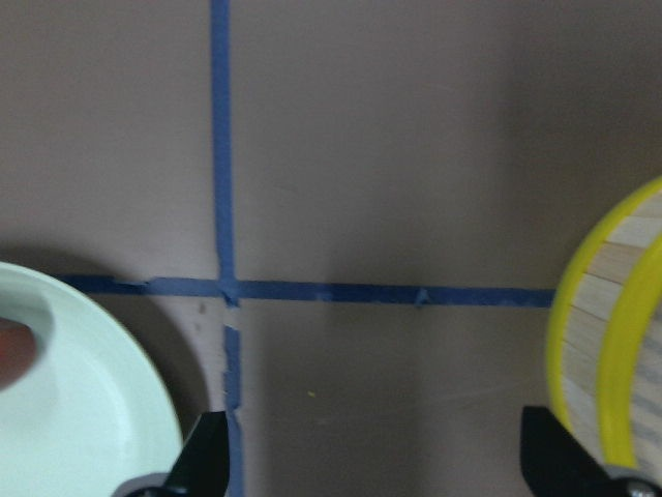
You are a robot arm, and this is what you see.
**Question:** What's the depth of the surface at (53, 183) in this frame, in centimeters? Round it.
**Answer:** 26 cm.

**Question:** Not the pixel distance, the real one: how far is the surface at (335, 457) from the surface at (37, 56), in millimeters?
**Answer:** 271 mm.

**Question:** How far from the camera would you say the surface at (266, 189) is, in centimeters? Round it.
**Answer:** 26 cm.

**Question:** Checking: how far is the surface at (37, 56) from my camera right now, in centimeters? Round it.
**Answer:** 25 cm.

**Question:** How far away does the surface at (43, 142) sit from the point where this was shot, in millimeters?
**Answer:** 258 mm.

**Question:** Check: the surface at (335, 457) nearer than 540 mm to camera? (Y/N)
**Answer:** Y.

